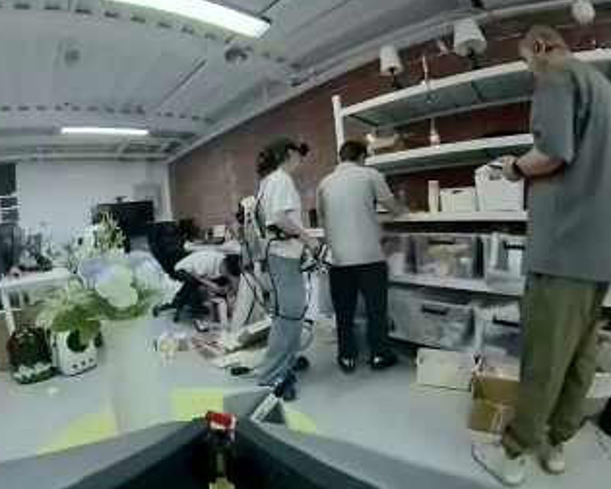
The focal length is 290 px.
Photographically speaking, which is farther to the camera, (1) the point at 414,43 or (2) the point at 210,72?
(2) the point at 210,72

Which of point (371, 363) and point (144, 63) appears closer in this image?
point (371, 363)

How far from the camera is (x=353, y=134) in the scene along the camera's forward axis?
8.965 ft

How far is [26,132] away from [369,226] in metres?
4.567

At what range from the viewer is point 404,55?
8.127 feet

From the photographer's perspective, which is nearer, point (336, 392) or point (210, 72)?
point (336, 392)

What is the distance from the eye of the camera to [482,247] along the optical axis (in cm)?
179.2

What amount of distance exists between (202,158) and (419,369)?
4.373 metres

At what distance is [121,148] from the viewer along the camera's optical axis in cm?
427.2

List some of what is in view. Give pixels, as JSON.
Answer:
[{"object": "pen", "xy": [220, 427]}]

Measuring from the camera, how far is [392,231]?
2.346 metres

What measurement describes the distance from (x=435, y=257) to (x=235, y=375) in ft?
5.097

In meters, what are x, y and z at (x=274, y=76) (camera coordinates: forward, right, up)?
(3.124, -0.271, 1.890)

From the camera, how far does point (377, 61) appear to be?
8.723 ft

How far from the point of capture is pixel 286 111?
11.242 feet

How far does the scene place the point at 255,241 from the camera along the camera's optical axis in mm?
1683

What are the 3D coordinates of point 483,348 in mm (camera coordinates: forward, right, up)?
(1713, 1137, -602)

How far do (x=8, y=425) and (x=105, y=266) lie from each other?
1.834 meters
